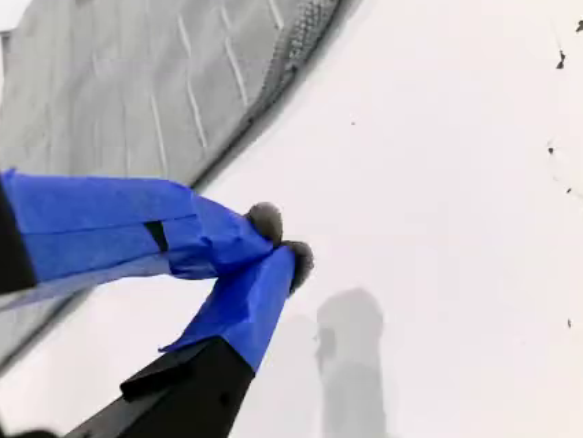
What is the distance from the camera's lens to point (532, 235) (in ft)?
0.443

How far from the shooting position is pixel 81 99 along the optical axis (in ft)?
1.242

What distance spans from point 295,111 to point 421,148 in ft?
0.200

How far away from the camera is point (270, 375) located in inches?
7.28

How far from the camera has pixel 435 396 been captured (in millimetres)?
143

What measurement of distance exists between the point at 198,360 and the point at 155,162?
191 millimetres

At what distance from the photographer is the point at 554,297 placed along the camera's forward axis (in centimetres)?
12.8

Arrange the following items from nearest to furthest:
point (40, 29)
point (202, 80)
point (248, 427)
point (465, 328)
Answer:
point (465, 328) < point (248, 427) < point (202, 80) < point (40, 29)

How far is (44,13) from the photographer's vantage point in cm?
51.9

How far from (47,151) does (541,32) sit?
32.9 cm

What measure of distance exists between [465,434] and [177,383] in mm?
72

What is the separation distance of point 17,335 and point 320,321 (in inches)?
7.93

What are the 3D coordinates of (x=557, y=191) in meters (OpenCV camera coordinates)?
(0.059, -0.006, 0.133)

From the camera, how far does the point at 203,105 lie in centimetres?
25.5

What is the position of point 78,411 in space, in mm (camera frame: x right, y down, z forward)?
(-84, 76, 257)

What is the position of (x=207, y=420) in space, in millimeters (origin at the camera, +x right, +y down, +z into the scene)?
(-12, 29, 93)

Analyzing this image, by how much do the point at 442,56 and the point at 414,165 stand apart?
0.032m

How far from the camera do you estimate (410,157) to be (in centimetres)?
16.8

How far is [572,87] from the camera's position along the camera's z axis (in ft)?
0.449

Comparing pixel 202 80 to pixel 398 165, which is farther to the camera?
pixel 202 80

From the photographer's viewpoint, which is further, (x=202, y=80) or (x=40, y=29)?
(x=40, y=29)

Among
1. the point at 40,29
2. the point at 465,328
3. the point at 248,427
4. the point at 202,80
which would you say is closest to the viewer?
the point at 465,328

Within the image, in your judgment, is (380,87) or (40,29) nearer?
(380,87)
